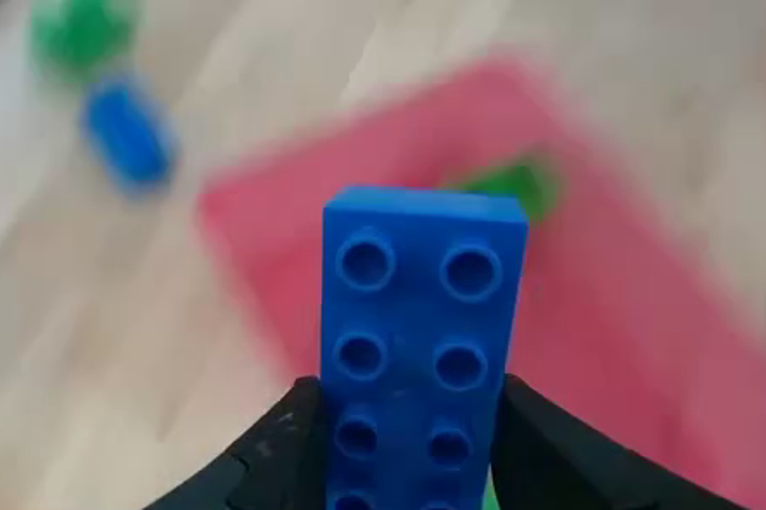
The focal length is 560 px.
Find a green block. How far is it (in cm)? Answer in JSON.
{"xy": [519, 180], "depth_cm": 28.9}
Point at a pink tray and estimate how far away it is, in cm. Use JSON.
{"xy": [635, 348], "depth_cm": 29.8}
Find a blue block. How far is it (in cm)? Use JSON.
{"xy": [424, 248], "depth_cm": 8.8}
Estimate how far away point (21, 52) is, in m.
0.361
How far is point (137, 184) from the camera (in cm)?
32.2
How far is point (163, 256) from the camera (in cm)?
31.2
